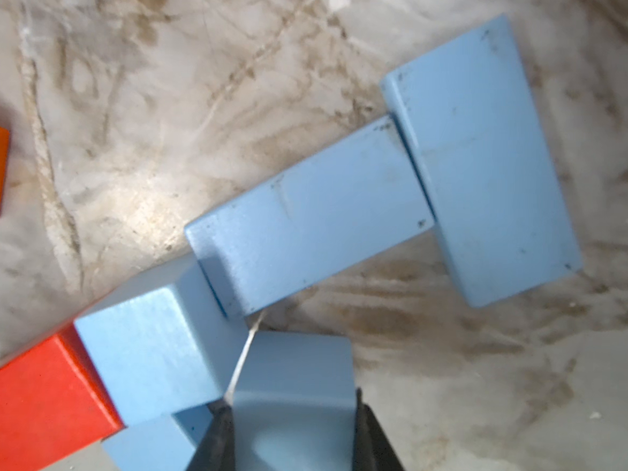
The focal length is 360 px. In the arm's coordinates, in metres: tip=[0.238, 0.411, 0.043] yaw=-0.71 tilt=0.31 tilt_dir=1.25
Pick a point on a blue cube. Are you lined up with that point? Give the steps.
Blue cube: at (149, 362)
Spot straight below the gripper: (297, 425)
Error right in the picture ≈ -0.035 m
Error up in the picture ≈ 0.018 m
Picture right, in the arm's axes = (cos(yaw), sin(yaw)) = (cos(-0.71), sin(-0.71)) = (0.758, -0.652)
Picture up, in the arm's axes = (-sin(yaw), cos(yaw)) = (0.652, 0.758)
Move = error right · picture right + error up · picture up = -0.035 · (0.758, -0.652) + 0.018 · (0.652, 0.758) = (-0.015, 0.036) m
New position = tip + move = (0.238, 0.411) + (-0.015, 0.036) = (0.223, 0.447) m
Length of the move = √((-0.015)² + 0.036²) = 0.039 m
Lined up (within 0.02 m)? 0.039 ≥ 0.02, so no
